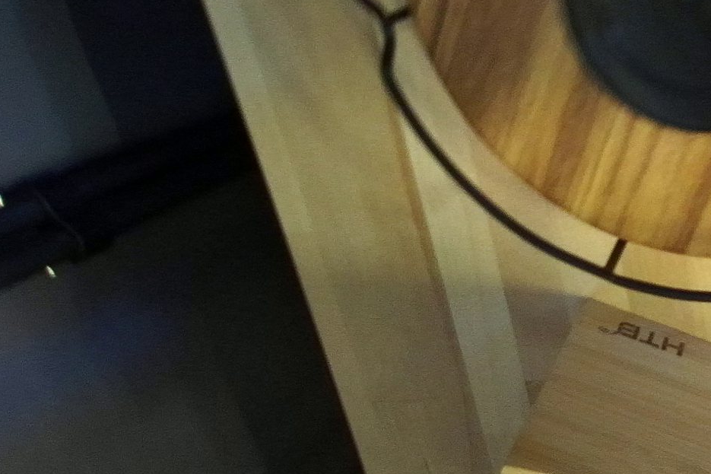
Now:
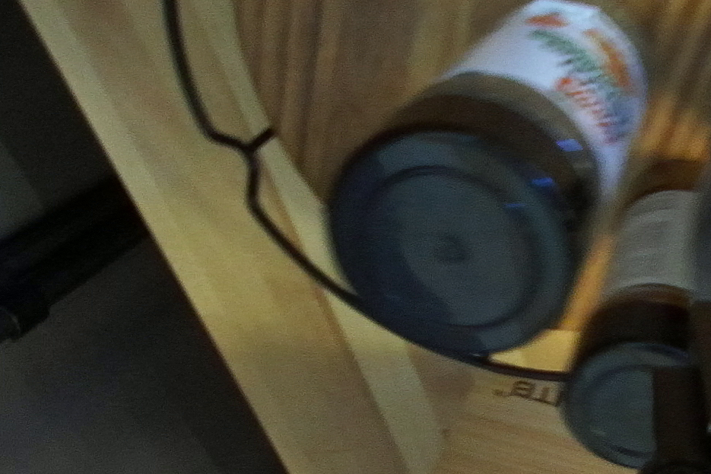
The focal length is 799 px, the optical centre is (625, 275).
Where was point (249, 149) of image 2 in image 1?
[388, 21]
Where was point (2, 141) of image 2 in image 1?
[89, 65]
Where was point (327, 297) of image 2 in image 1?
[425, 218]
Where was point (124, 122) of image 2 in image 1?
[244, 9]
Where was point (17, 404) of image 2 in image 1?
[69, 332]
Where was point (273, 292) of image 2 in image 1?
[368, 210]
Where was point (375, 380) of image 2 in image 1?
[461, 319]
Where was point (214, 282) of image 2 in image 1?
[307, 196]
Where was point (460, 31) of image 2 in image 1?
out of view
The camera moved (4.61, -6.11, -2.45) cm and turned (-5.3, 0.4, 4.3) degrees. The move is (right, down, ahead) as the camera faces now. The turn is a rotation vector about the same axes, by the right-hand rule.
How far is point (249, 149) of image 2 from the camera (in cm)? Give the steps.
Same point in image 1: (388, 21)
Lens distortion: small
With the camera's turn undone = (388, 21) rotated by (5.3, -0.4, -4.3) degrees = (352, -44)
Shift in y = -44 − 149 = -193 px
Pixels from centre = -44 − 275 = -319 px
Depth = (focal length × move down − pixels from centre × move ahead) ÷ shift = (799 × (-6.11) − (-319) × (-2.45)) ÷ (-193) = (-4881.89 − 781.55) ÷ (-193) = -5663.44 ÷ (-193) = 29.3 cm
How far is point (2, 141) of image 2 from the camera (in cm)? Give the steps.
Same point in image 1: (89, 65)
Lens distortion: small
With the camera's turn undone = (89, 65) rotated by (5.3, -0.4, -4.3) degrees = (49, 26)
Shift in y = 26 − 141 = -115 px
Pixels from centre = 26 − 275 = -249 px
Depth = (focal length × move down − pixels from centre × move ahead) ÷ shift = (799 × (-6.11) − (-249) × (-2.45)) ÷ (-115) = (-4881.89 − 610.05) ÷ (-115) = -5491.94 ÷ (-115) = 47.8 cm
